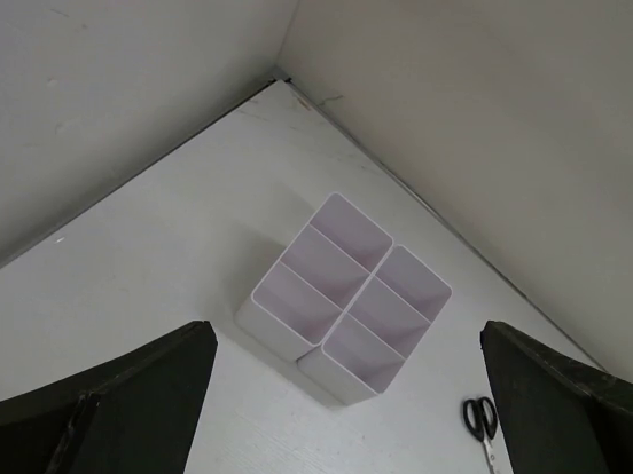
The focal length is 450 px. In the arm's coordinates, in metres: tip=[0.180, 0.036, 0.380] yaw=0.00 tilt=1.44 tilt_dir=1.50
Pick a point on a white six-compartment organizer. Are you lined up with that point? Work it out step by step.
White six-compartment organizer: at (348, 302)
Spot straight below the gripper: (162, 468)
Gap right in the image ≈ 0.147 m
Gap up in the image ≈ 0.175 m
Image right, in the arm's axes = (cos(yaw), sin(yaw)) = (cos(0.00), sin(0.00)) = (1.000, 0.000)
Image up, in the arm's axes = (-sin(yaw), cos(yaw)) = (0.000, 1.000)
Move = gap right * image right + gap up * image up = 0.147 * (1.000, 0.000) + 0.175 * (0.000, 1.000) = (0.147, 0.175) m
New position = tip + move = (0.180, 0.036) + (0.147, 0.175) = (0.327, 0.211) m
Distance to move = sqrt(0.147^2 + 0.175^2) = 0.229 m
Lined up (within 0.02 m)? 0.229 >= 0.02, so no
